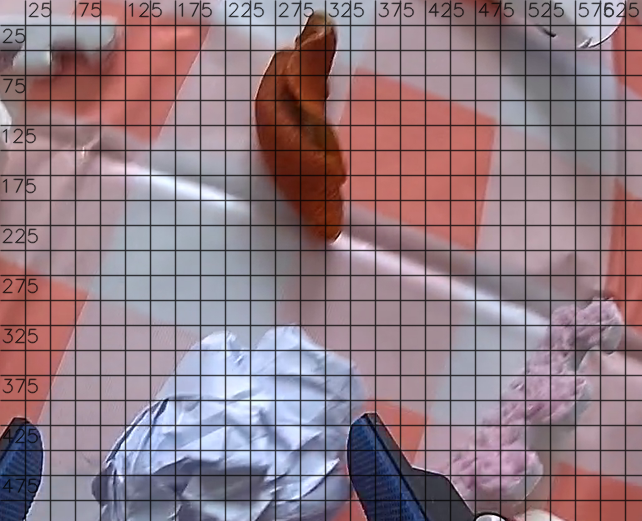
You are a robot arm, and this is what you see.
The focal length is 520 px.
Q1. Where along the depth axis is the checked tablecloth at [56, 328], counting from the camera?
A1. approx. 14.4 centimeters

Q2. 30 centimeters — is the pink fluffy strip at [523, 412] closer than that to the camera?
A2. yep

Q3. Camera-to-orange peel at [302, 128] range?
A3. approx. 15.3 centimeters

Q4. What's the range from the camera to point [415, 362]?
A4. approx. 15.9 centimeters

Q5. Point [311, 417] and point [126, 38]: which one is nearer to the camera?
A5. point [311, 417]

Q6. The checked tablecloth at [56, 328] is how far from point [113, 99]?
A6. approx. 8.4 centimeters

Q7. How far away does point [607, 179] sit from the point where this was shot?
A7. approx. 18.9 centimeters

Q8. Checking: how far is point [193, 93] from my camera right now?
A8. approx. 17.2 centimeters

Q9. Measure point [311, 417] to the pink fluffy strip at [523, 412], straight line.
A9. approx. 7.3 centimeters

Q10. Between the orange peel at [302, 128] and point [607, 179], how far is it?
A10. approx. 13.1 centimeters

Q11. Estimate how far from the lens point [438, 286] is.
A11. approx. 16.6 centimeters

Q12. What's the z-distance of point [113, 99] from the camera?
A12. approx. 16.7 centimeters

